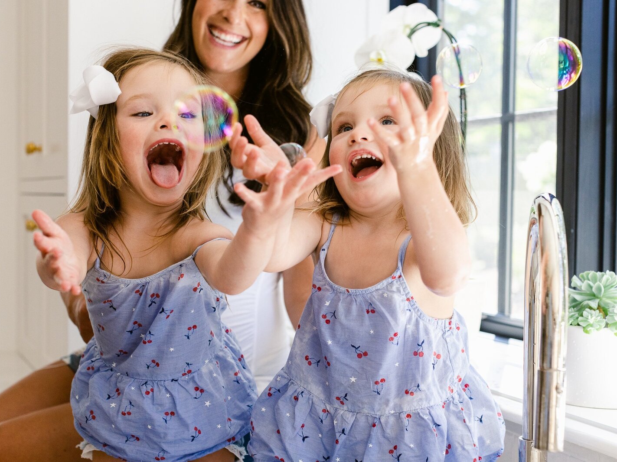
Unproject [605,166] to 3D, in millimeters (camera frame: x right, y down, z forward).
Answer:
(569, -123, 1174)

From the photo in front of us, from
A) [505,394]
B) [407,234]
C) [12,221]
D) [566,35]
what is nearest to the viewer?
[407,234]

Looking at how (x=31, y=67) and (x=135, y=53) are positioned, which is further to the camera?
(x=31, y=67)

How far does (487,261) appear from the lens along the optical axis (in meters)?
1.58

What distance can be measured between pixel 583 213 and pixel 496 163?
369 mm

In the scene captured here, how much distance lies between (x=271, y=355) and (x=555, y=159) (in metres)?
0.77

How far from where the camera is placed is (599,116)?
3.87 ft

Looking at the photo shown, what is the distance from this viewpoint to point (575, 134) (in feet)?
3.87

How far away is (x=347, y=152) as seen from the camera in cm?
73

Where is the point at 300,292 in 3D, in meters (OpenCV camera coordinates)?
(-0.01, 0.10, 1.03)

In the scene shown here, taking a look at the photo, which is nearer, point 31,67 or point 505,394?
point 505,394

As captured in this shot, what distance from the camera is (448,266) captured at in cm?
63

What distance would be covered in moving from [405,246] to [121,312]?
0.39 m

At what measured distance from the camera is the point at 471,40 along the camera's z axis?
157 centimetres

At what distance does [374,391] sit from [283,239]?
21cm

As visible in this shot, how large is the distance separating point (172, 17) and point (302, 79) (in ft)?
1.15

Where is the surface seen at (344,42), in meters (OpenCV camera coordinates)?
(0.09, -0.49, 1.59)

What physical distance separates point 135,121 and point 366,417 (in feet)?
1.56

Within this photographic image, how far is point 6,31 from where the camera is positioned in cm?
204

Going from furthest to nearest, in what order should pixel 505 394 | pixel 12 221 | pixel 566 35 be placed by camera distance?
pixel 12 221 > pixel 566 35 > pixel 505 394

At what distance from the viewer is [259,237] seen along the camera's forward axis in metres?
0.63

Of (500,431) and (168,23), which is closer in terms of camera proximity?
(500,431)

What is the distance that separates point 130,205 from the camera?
2.84 ft
